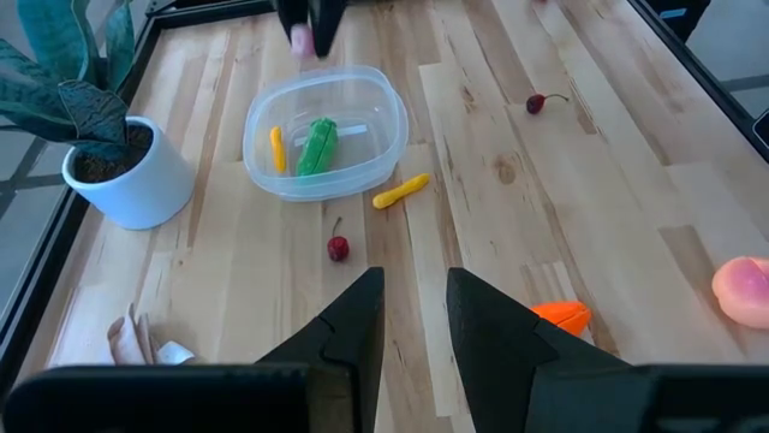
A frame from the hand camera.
Prompt: How much space is there between your fingertips and the green pod @ (x=316, y=156)?
Response: 0.343m.

Prompt: hmm, the small cherry @ (x=535, y=102)... left of my hand or right?
Response: Right.

Prompt: Distance from the jaw tips to the small cherry @ (x=535, y=102) along the approach axis?
Response: 0.372m.

Prompt: Going by the picture from the wrist, should the gripper shift up or shift down to point at the small cherry @ (x=535, y=102)?
Response: Up.

